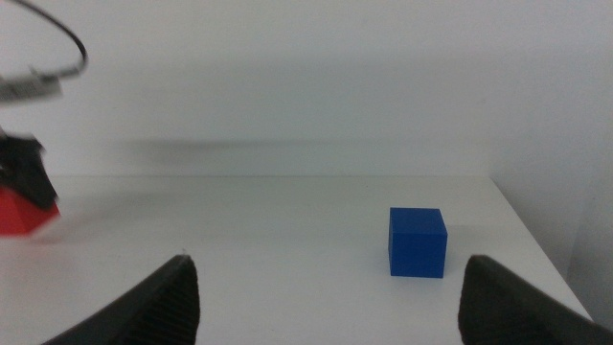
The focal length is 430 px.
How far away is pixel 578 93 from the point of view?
0.589 metres

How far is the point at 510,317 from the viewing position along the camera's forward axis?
0.092m

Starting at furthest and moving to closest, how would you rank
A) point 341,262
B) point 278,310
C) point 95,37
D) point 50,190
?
point 95,37, point 50,190, point 341,262, point 278,310

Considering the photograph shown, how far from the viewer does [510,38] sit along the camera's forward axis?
22.44 inches

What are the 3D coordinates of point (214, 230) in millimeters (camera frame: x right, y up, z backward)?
(-104, -67, -523)

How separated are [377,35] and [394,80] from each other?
6.4 cm

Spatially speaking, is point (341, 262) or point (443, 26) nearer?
point (341, 262)

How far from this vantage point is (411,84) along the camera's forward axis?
60.3 centimetres

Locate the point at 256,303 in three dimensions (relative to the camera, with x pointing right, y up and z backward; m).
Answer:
(-0.040, -0.118, -0.398)

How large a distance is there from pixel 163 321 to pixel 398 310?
1.062 feet

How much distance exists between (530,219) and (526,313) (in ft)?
2.152

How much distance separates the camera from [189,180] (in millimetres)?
666

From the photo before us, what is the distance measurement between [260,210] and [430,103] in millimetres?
282

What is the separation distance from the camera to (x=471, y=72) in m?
0.590

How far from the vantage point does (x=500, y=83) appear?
593 mm

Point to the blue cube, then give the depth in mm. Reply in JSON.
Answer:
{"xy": [418, 242], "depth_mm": 410}

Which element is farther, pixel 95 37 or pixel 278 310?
pixel 95 37

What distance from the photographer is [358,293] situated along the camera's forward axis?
16.00 inches
